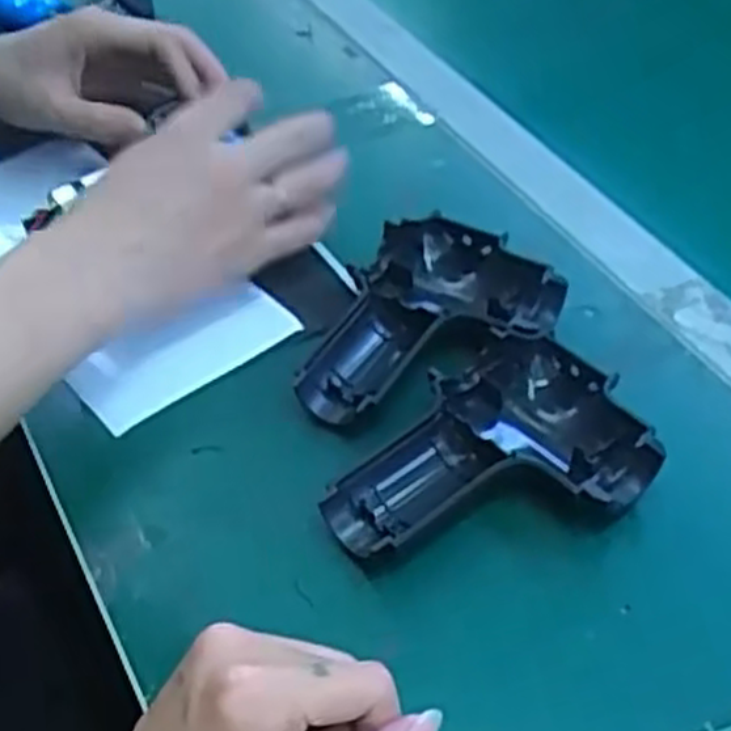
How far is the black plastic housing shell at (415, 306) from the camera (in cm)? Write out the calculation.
Edges: (297, 398), (563, 277)
Real size: about 14.2 cm
Apparent size = sqrt((563 - 297)^2 + (398 - 277)^2) = 292 px
Focal length: about 1030 px
Depth = focal length * real size / apparent size = 1030 * 14.2 / 292 = 50.1 cm
